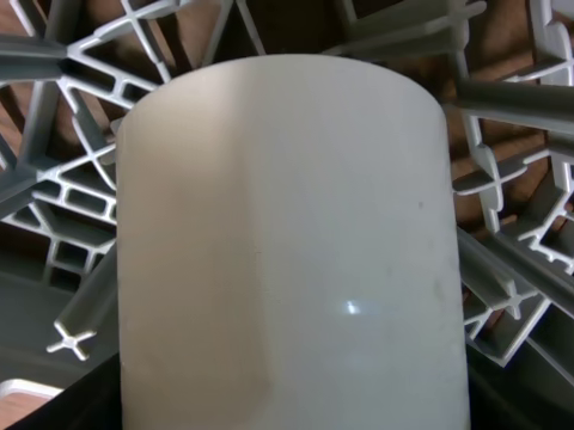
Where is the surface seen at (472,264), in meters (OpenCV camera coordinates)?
(0.058, 0.015, 0.120)

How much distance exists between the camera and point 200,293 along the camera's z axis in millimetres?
61

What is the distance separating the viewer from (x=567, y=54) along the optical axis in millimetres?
153

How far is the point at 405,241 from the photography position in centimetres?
6.6

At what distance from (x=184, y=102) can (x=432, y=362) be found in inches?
2.40

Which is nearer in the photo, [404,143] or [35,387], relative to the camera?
[404,143]

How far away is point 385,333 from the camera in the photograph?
6.1 cm

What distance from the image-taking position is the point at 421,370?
0.208ft

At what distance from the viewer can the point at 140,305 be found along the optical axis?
68mm

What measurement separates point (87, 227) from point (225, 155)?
0.464 feet

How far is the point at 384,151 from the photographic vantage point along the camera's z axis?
0.066 m

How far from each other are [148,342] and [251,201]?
0.030m

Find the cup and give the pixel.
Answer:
[285,240]

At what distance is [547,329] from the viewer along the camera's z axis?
0.695 feet

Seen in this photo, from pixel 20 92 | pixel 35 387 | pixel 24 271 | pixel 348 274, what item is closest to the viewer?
pixel 348 274

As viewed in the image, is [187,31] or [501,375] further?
[187,31]

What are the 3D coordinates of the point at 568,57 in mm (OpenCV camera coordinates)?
(112, -63, 153)

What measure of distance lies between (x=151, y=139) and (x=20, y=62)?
0.286 feet
